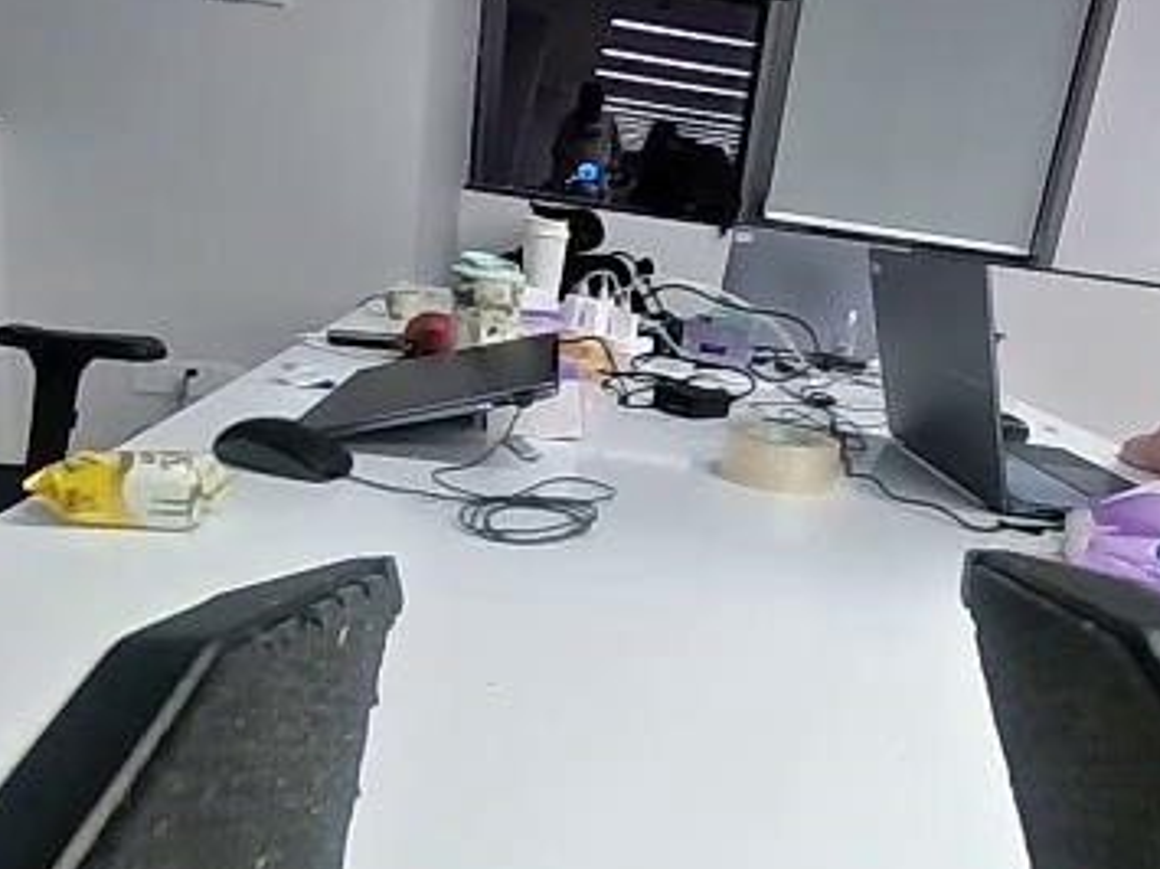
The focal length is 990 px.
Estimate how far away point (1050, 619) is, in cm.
8.2
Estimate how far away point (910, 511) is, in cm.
90.8
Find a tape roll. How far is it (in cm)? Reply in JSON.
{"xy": [789, 462], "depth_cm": 90.1}
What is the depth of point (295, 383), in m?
1.006
